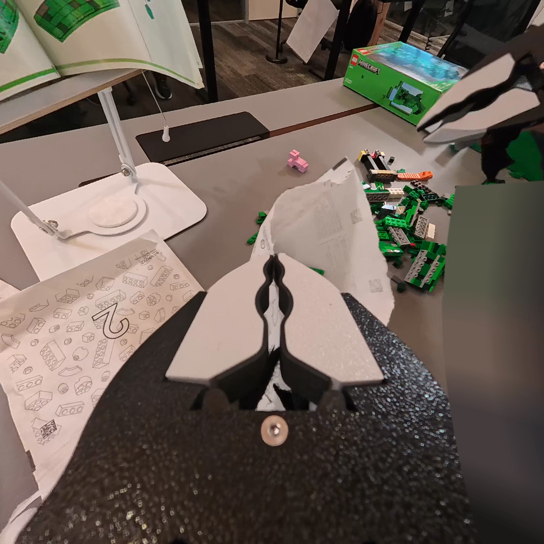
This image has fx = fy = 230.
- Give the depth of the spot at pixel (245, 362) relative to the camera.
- Around 6.8 centimeters
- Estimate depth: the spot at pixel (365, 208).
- Around 15.1 centimeters
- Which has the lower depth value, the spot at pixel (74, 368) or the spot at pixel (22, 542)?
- The spot at pixel (22, 542)
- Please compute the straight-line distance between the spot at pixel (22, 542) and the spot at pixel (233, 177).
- Around 42.9 centimeters
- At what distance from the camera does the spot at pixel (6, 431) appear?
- Around 20.3 centimeters
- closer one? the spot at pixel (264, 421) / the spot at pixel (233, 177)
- The spot at pixel (264, 421)
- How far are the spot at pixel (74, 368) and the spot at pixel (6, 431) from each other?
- Around 6.4 centimeters
